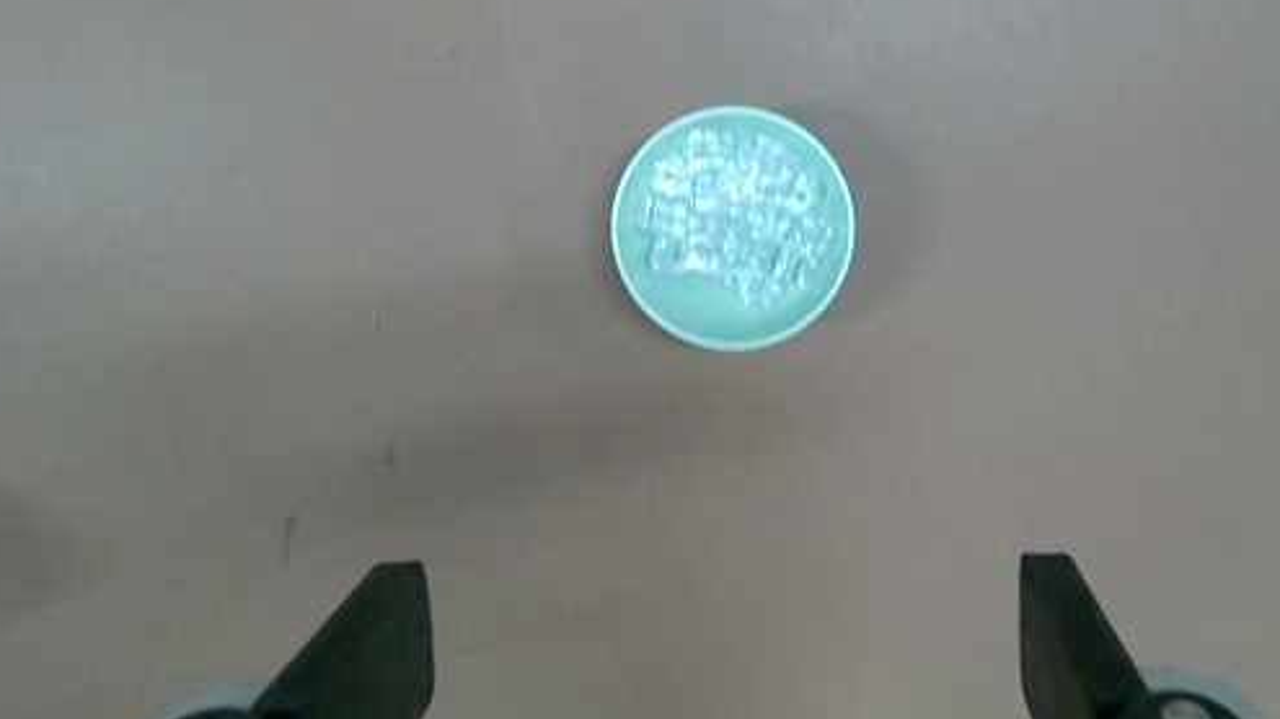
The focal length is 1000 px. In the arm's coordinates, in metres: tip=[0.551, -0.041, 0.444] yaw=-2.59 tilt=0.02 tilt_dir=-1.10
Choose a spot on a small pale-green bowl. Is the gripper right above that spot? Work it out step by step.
Small pale-green bowl: at (696, 311)
Where the gripper would land: (765, 245)
Offset right in the picture ≈ -0.041 m
Offset up in the picture ≈ -0.037 m
Picture right, in the arm's axes = (cos(yaw), sin(yaw)) = (cos(-2.59), sin(-2.59)) = (-0.852, -0.524)
Picture up, in the arm's axes = (-sin(yaw), cos(yaw)) = (0.524, -0.852)
Move = offset right · picture right + offset up · picture up = -0.041 · (-0.852, -0.524) + (-0.037) · (0.524, -0.852) = (0.016, 0.053) m
Target = tip + move = (0.551, -0.041) + (0.016, 0.053) = (0.567, 0.012) m
Distance to move = √(0.016² + 0.053²) = 0.055 m
Lined up (within 0.02 m)? 0.055 ≥ 0.02, so no
